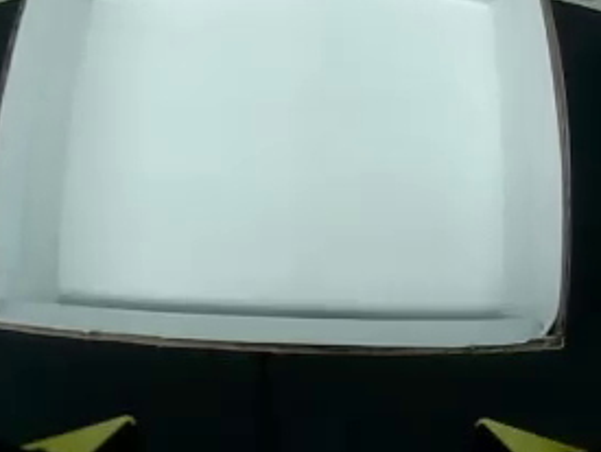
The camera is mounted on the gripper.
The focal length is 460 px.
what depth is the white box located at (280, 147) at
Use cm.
35.5
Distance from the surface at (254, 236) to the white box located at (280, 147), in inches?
2.8
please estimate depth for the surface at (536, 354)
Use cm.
34.3
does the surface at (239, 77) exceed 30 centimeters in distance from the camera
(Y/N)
Y
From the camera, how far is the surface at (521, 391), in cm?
34.0
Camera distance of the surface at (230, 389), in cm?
34.4
